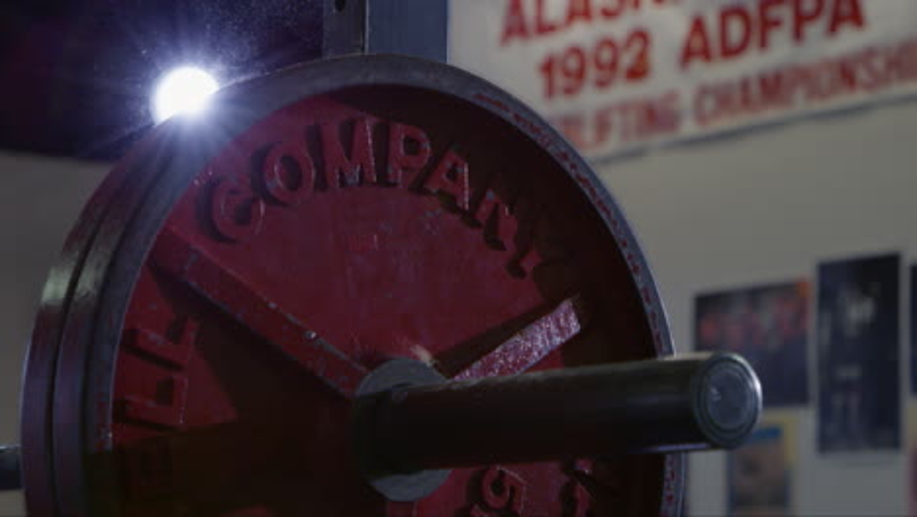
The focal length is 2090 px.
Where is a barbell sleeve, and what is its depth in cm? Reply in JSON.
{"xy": [563, 416], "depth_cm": 114.3}
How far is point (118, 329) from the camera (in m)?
1.127
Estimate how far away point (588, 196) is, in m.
1.275
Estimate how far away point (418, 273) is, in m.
1.250
